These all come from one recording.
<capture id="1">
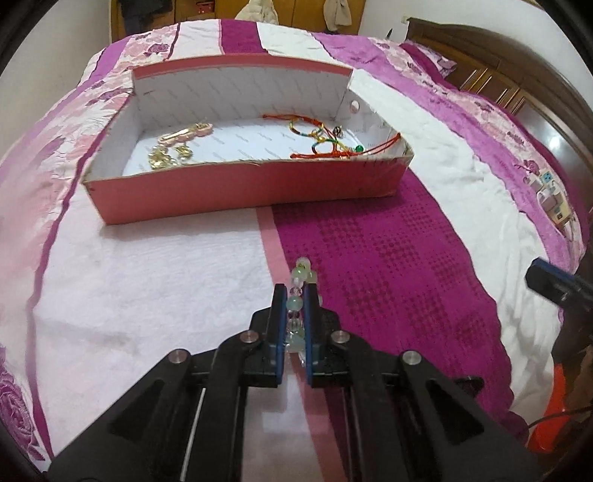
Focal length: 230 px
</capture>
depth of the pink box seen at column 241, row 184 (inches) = 5.8
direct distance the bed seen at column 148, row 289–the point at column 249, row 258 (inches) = 2.8
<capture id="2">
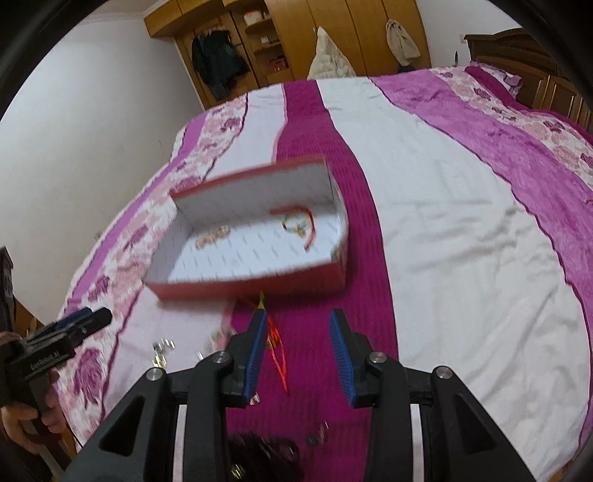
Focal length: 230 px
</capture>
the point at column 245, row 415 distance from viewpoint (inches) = 6.6
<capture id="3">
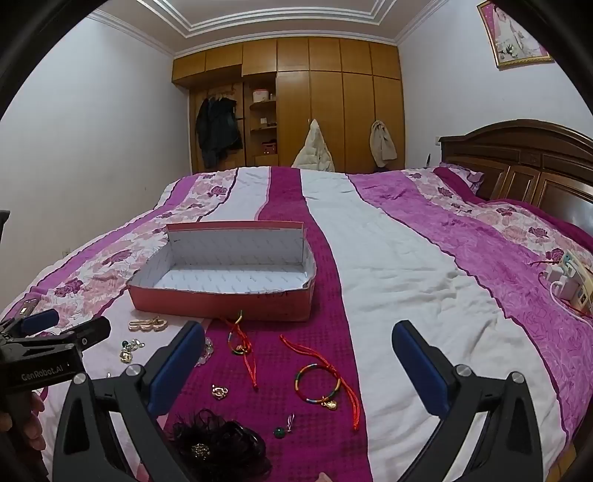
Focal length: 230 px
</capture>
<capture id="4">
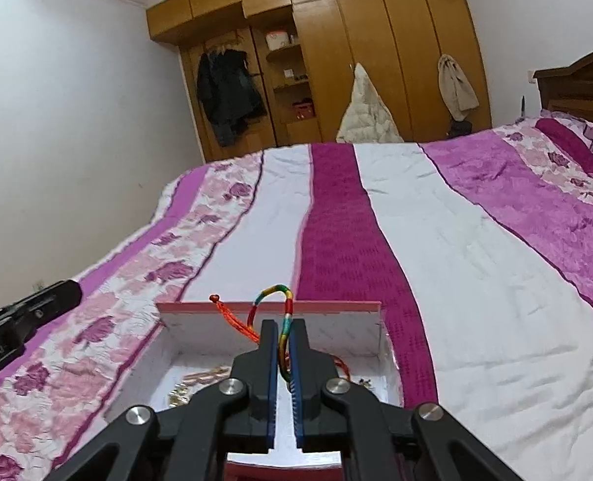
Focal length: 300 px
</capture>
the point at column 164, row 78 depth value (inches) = 99.9
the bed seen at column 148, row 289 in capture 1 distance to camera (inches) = 4.7
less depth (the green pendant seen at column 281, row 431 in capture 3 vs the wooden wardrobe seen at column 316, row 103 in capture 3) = green pendant
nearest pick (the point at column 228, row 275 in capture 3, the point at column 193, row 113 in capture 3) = point at column 228, row 275 in capture 3
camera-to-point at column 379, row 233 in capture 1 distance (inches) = 7.1
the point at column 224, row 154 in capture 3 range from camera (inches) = 114.8
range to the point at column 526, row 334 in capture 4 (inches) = 10.8
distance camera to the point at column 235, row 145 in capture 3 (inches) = 111.2
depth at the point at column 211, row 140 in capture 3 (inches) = 106.0
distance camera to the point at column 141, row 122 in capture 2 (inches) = 60.9
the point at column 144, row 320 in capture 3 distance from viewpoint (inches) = 10.5
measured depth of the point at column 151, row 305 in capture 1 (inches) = 4.6
